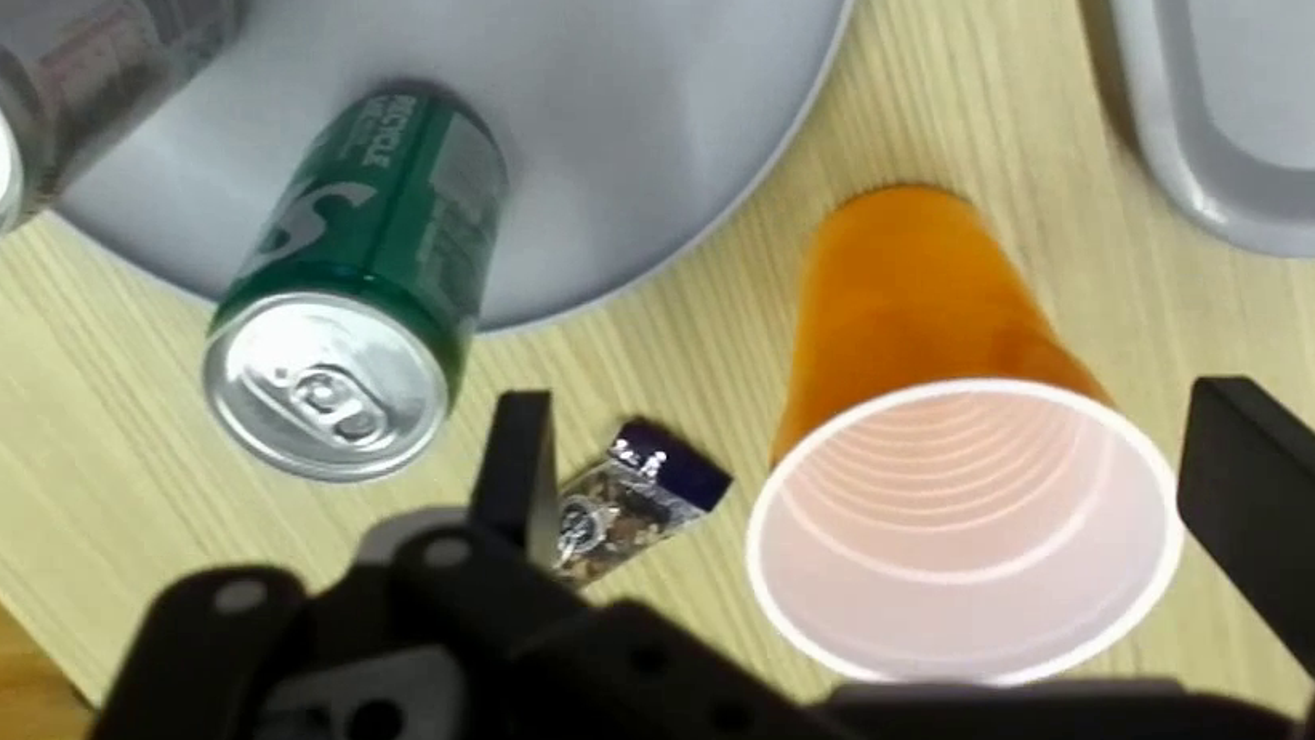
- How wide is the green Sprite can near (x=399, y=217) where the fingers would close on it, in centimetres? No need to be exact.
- Close to 5 centimetres.
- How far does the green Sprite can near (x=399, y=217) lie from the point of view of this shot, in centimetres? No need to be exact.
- It's 27 centimetres away.
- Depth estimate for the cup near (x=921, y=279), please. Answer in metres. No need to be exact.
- About 0.29 metres from the camera.
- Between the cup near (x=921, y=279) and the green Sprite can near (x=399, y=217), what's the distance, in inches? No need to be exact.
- My estimate is 5 inches.
